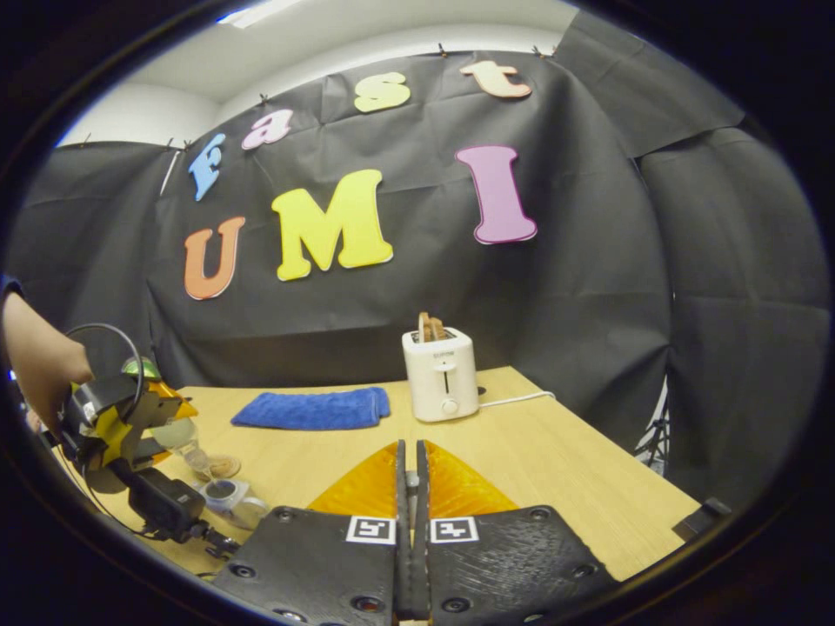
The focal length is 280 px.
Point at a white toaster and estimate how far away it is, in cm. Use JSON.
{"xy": [436, 359], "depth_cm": 46.7}
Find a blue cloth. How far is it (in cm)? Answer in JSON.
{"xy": [347, 409], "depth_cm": 54.4}
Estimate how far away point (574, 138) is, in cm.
51.1
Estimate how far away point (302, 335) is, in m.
0.739
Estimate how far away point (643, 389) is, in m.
0.503
